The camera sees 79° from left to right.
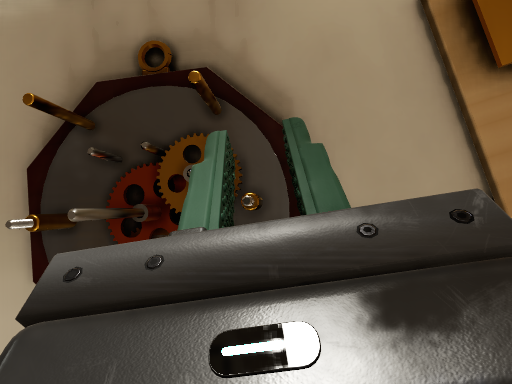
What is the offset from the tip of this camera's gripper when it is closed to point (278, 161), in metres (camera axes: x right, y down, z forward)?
(0.017, 0.003, 0.077)

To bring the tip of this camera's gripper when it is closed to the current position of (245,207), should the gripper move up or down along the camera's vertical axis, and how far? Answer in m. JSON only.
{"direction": "down", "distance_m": 0.036}

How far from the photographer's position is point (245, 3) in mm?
268

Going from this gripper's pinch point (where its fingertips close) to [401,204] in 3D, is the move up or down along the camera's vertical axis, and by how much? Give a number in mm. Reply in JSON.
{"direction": "down", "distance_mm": 29}

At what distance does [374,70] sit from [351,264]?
0.776 ft

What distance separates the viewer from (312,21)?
0.26 meters

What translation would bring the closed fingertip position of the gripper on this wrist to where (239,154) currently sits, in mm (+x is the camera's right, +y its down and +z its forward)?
(-14, -3, 80)

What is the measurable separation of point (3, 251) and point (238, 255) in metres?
0.30

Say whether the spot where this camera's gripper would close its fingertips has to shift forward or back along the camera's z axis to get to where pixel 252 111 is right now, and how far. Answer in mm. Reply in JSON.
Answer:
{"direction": "forward", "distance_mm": 83}

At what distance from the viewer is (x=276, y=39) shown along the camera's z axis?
264mm

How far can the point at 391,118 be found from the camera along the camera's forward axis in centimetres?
25.3

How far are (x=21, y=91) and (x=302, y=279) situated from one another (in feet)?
1.08

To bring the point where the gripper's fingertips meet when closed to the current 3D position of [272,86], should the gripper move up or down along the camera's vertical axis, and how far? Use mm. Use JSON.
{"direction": "up", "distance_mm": 63}

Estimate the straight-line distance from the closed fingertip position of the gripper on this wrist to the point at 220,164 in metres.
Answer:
0.04

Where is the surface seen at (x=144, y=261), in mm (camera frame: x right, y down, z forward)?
(-27, 17, 75)

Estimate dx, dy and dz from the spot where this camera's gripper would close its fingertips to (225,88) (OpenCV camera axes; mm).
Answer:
(-25, -56, 85)

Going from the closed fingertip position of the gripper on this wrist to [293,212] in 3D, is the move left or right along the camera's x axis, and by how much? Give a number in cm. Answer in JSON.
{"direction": "right", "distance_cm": 2.8}

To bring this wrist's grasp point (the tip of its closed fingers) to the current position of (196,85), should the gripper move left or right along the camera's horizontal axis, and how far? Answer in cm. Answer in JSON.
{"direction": "left", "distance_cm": 3.6}

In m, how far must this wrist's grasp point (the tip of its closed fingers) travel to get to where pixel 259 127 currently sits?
0.09

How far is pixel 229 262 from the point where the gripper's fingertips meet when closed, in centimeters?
10.1
